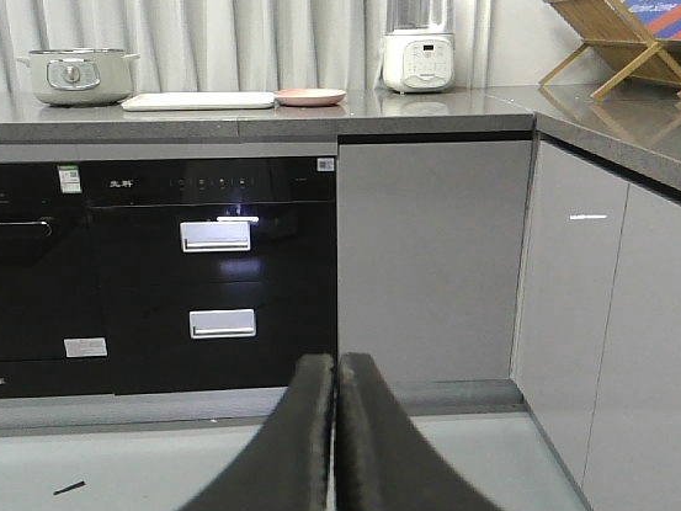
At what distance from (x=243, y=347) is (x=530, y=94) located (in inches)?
42.28

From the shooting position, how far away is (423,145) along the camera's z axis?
4.682 ft

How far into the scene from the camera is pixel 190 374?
1623 millimetres

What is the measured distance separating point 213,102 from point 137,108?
0.19 m

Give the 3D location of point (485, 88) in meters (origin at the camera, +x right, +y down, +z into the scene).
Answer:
(0.469, -0.542, 1.975)

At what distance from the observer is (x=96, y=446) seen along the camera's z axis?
1.60 metres

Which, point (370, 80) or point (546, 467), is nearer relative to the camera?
point (546, 467)

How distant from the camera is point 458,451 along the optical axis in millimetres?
1532

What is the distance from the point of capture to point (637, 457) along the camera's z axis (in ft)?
3.38

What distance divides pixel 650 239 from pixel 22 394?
4.955 feet

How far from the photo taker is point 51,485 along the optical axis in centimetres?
146.9

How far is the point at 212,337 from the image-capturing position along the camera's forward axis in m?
1.59

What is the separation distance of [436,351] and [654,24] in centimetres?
103.8

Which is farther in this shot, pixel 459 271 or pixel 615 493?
pixel 459 271

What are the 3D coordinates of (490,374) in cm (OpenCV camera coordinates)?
(39.3, 31.3, 161.0)

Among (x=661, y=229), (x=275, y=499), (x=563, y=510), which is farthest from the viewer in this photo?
(x=563, y=510)

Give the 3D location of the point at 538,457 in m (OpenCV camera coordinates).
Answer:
(0.480, 0.490, 1.500)

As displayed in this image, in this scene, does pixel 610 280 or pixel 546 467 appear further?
pixel 546 467

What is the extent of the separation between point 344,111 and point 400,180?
0.720 ft

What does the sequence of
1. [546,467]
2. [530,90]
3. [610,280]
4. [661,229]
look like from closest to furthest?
[661,229], [610,280], [546,467], [530,90]

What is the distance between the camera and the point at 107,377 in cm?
160.7

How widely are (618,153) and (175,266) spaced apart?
3.322 ft

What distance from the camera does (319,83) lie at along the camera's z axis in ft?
6.54
